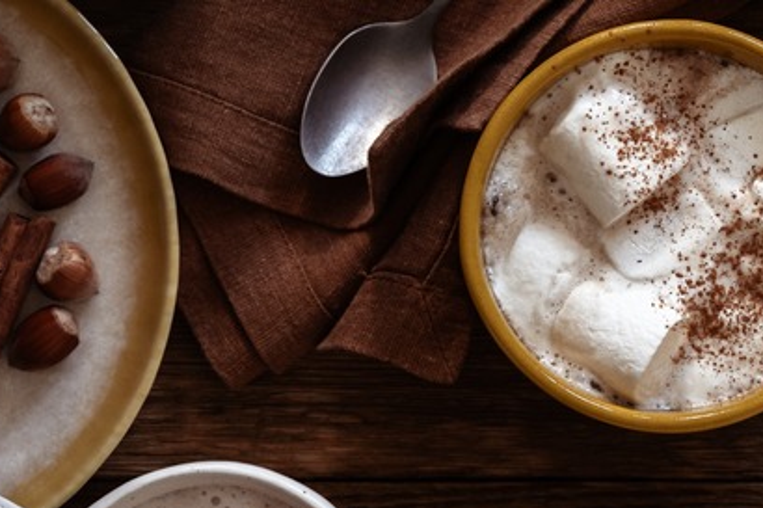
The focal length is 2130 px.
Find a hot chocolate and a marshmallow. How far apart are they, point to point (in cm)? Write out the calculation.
Hot chocolate: at (667, 227), depth ≈ 52.7 cm
Marshmallow: at (613, 151), depth ≈ 51.9 cm
Difference in the image plane ≈ 2.3 cm
Depth difference = 52.7 - 51.9 = 0.8 cm
Total distance = √(difference in the image plane² + depth difference²) = √(2.3² + 0.8²) = 2.4 cm
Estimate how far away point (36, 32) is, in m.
0.55
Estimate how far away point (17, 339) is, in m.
0.54
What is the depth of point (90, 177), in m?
0.55
